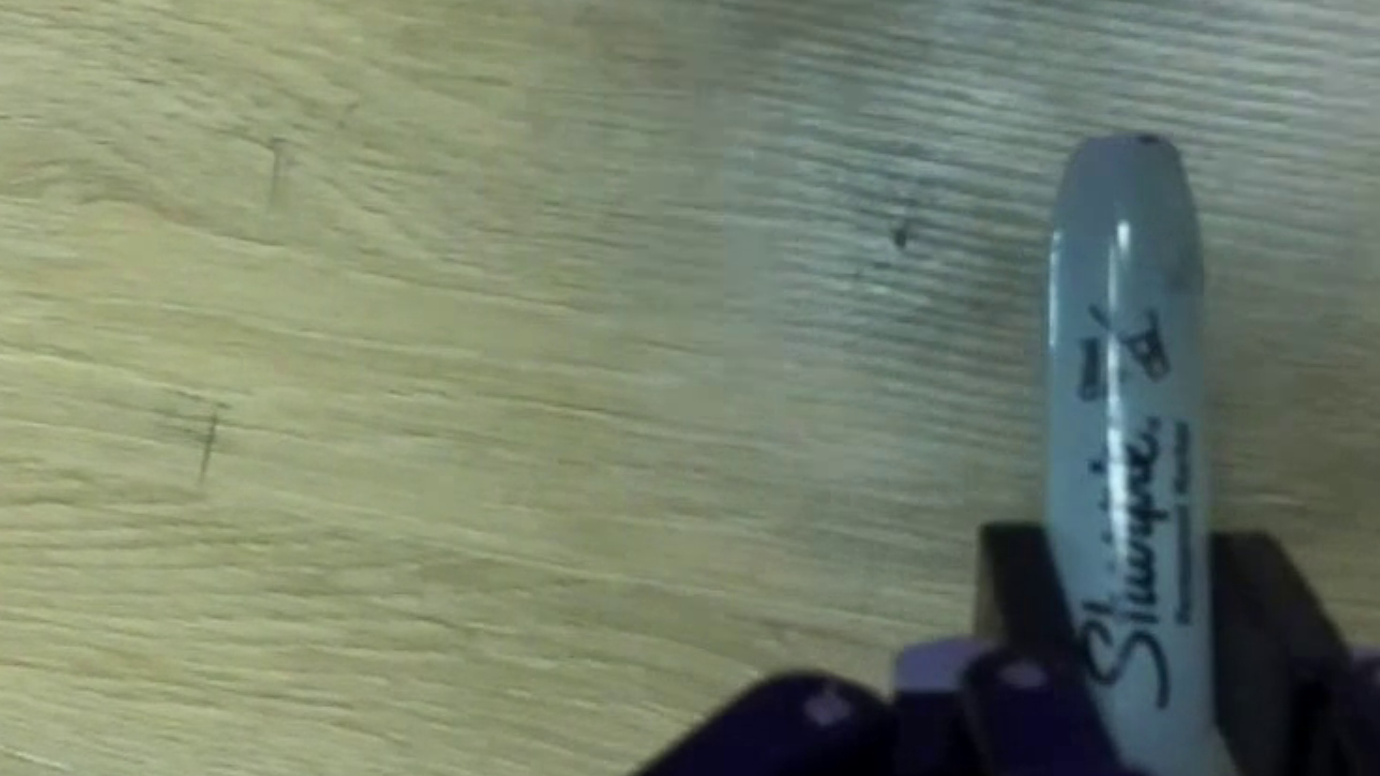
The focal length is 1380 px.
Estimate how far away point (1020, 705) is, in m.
0.123
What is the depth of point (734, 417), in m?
0.288
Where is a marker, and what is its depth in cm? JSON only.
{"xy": [1125, 358], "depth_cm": 17.0}
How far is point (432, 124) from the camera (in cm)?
29.9
